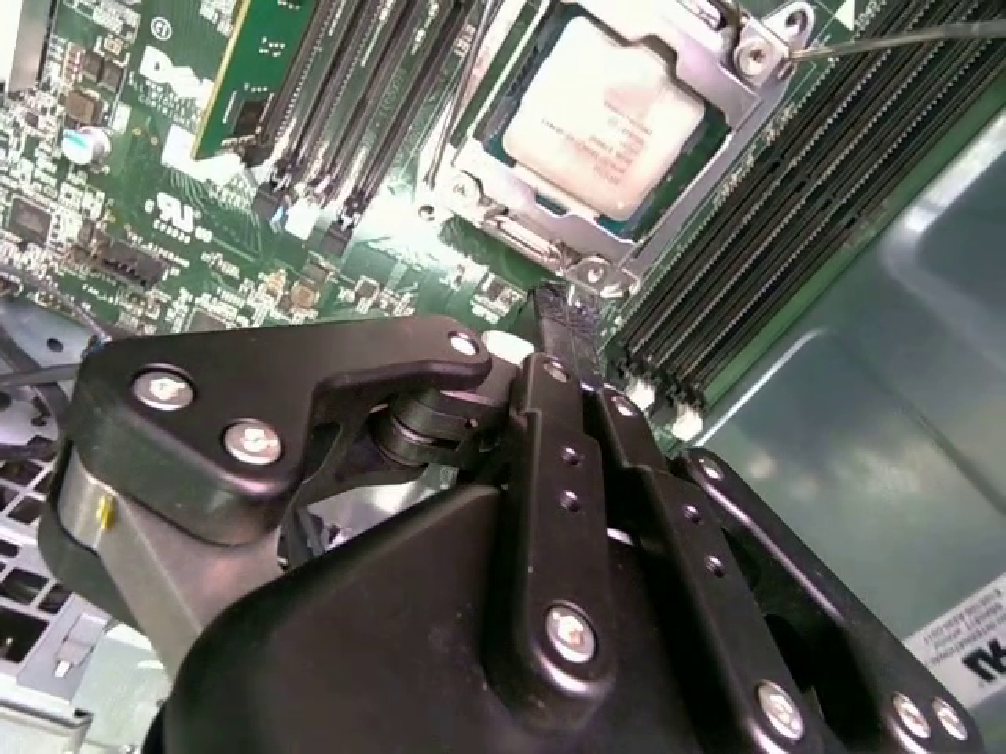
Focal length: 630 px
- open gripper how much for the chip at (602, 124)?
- 0.044 meters.
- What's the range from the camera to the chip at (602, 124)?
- 0.164 meters.
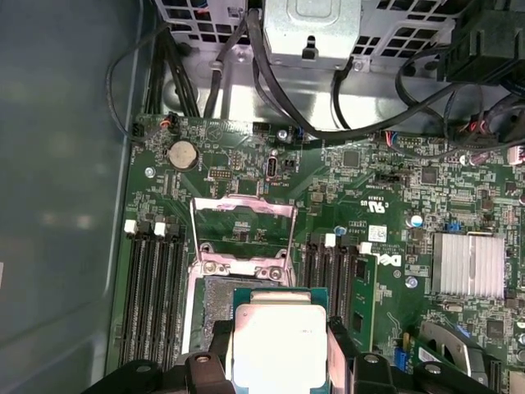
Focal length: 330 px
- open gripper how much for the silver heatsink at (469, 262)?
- 0.046 meters.
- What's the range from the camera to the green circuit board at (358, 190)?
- 0.237 meters.
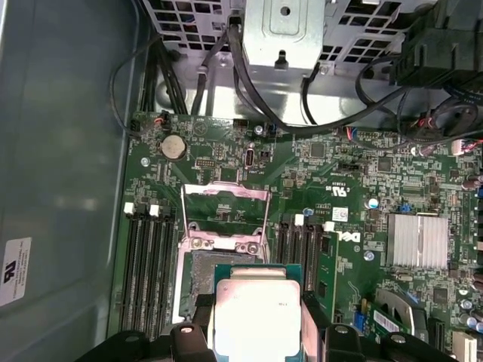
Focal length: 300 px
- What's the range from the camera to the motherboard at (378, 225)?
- 0.250 meters.
